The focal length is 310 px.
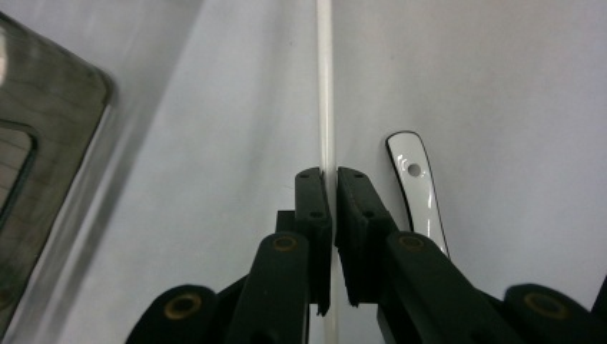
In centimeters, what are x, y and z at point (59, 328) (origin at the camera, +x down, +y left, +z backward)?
(7.7, 12.0, -15.2)

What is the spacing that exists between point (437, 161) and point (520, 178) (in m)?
0.043

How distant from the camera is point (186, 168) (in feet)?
0.503

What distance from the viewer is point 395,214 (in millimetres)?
154

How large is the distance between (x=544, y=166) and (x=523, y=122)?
0.025 meters

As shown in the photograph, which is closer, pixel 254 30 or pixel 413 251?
pixel 413 251

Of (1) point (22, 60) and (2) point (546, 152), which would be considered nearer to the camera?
(1) point (22, 60)

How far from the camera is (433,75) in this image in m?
0.155

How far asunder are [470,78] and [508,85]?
0.065ft

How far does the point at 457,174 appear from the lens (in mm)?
154

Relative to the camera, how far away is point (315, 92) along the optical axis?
154 mm

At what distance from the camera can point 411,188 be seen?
144 mm

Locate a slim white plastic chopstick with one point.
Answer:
(325, 86)

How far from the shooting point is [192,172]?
0.153 metres

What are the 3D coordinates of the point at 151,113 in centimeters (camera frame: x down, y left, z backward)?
(-2.9, 7.6, -15.4)

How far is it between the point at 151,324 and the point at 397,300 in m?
0.048

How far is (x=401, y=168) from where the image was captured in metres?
0.146

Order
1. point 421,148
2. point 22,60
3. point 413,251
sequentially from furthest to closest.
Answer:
point 421,148 → point 22,60 → point 413,251
